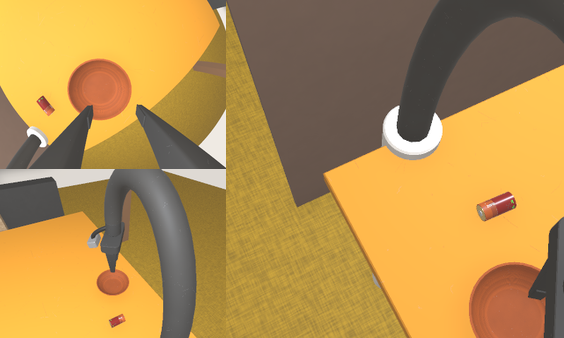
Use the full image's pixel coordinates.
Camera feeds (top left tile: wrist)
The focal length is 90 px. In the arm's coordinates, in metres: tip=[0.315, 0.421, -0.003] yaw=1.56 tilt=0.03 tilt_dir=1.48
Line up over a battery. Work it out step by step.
Battery: at (45, 105)
Where the gripper would land: (110, 90)
Error right in the image ≈ -0.161 m
Error up in the image ≈ -0.034 m
Image right, in the arm's axes = (cos(yaw), sin(yaw)) = (cos(1.56), sin(1.56)) = (0.011, 1.000)
Image up, in the arm's axes = (-sin(yaw), cos(yaw)) = (-1.000, 0.011)
Move = error right × image right + error up × image up = -0.161 × (0.011, 1.000) + (-0.034) × (-1.000, 0.011) = (0.032, -0.161) m
New position = tip + move = (0.315, 0.421) + (0.032, -0.161) = (0.347, 0.260) m
Distance to move = √(0.032² + (-0.161)²) = 0.164 m
Lined up already (within 0.02 m)? 0.164 ≥ 0.02, so no
